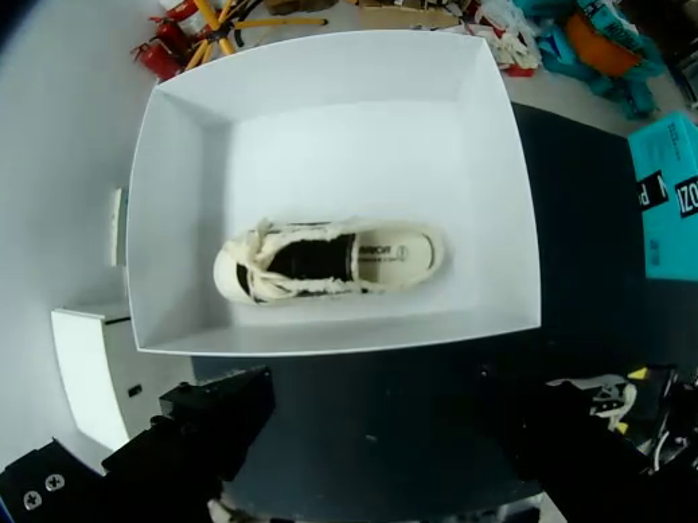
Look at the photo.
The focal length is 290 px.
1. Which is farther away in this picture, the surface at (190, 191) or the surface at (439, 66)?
The surface at (190, 191)
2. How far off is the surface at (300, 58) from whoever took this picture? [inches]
9.8 inches
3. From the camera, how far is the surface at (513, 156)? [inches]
8.3 inches
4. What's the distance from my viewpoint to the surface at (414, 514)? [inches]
12.7 inches
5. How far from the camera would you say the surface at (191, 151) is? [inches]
13.3 inches
